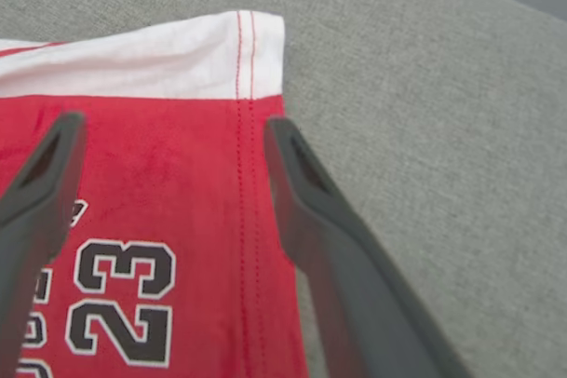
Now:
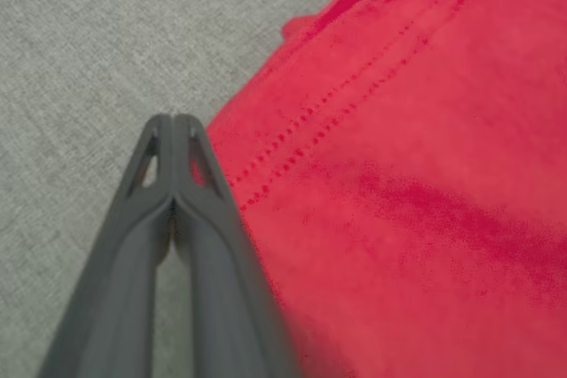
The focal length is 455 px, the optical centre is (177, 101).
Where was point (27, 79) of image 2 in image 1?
out of view
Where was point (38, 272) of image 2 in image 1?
out of view
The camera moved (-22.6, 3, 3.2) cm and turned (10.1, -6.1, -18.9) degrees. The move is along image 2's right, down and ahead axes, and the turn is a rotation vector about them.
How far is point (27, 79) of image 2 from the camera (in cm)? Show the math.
In image 1: out of view, so can't triangulate
Depth ≈ 15.0 cm
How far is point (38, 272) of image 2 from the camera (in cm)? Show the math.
In image 1: out of view, so can't triangulate
Depth ≈ 12.0 cm
